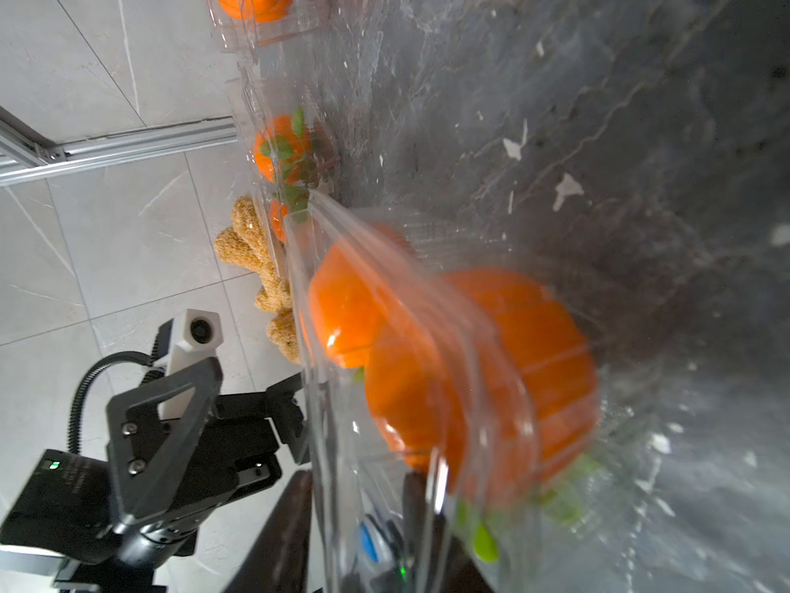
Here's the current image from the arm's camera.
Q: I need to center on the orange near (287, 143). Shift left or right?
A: Left
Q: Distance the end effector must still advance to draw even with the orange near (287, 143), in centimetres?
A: 26.8 cm
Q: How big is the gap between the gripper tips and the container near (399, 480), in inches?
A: 0.5 in
